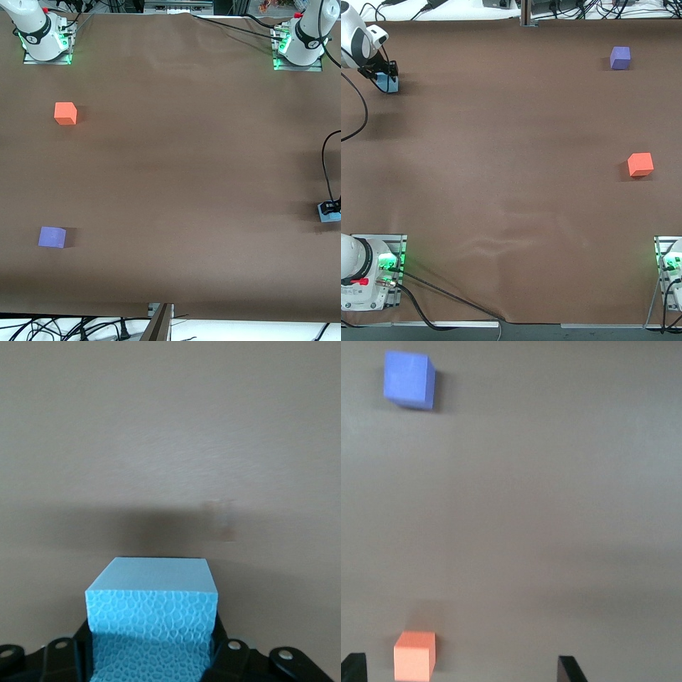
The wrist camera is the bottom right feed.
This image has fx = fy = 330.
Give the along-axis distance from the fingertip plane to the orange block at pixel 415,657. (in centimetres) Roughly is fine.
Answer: 37 centimetres
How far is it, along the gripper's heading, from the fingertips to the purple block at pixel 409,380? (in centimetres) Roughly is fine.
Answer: 32 centimetres
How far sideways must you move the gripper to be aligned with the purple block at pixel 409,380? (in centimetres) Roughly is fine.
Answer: 9 centimetres left
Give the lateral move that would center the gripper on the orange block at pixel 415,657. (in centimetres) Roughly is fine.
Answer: 11 centimetres left
